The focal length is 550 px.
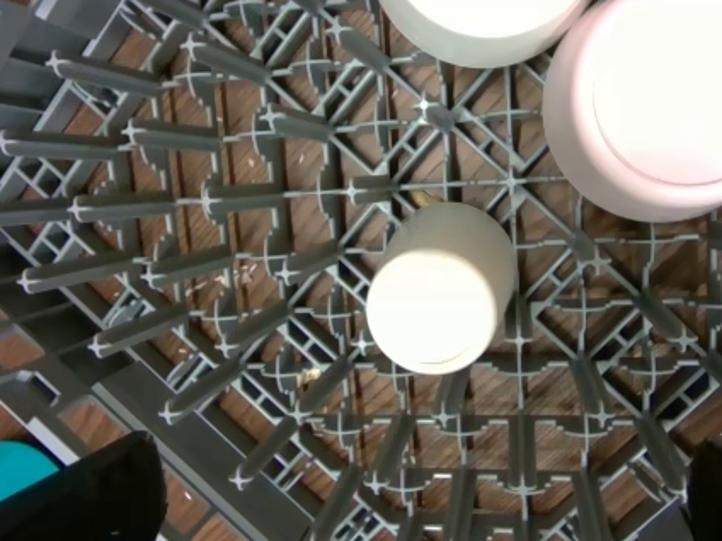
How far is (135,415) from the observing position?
361mm

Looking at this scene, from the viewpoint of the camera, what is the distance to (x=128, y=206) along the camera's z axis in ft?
1.11

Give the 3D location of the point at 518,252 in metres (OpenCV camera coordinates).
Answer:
(0.095, -0.011, 0.325)

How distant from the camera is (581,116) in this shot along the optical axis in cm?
22.5

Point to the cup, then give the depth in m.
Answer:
[429, 303], 0.234 m

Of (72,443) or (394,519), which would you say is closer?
(72,443)

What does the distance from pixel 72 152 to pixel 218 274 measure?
112 millimetres

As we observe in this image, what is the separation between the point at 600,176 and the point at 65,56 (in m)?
0.27

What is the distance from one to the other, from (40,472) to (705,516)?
0.49 m

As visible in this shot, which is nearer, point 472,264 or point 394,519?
point 472,264

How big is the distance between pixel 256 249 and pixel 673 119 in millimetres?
261

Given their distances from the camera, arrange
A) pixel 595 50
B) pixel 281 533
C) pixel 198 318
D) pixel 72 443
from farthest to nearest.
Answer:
pixel 198 318, pixel 281 533, pixel 72 443, pixel 595 50

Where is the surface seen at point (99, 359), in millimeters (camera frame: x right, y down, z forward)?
(-169, 58, 381)

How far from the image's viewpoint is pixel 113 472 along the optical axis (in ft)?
0.28

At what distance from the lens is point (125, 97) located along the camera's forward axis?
368 mm

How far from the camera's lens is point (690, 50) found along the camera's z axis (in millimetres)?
207

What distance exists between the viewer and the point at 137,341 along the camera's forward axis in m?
0.34

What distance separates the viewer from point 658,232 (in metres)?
0.30
